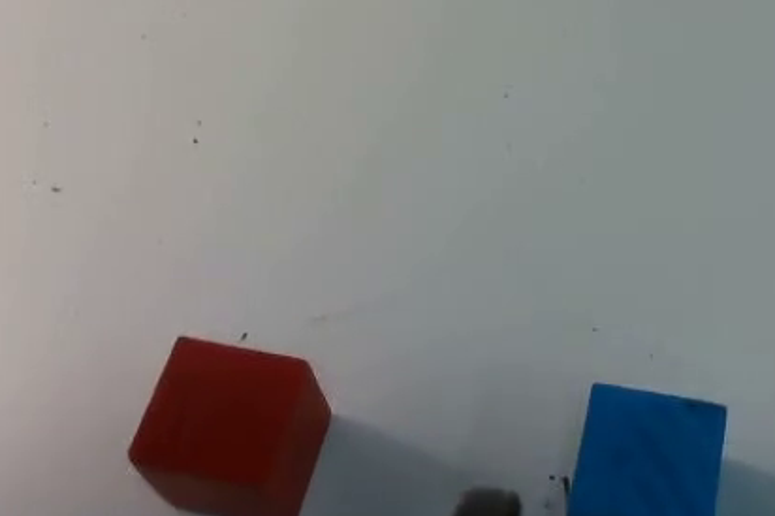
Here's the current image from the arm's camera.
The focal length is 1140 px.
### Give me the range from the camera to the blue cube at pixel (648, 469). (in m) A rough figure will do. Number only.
0.39

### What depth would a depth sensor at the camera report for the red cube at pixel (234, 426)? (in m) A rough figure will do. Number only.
0.40

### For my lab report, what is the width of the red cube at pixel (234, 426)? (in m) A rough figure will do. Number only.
0.07

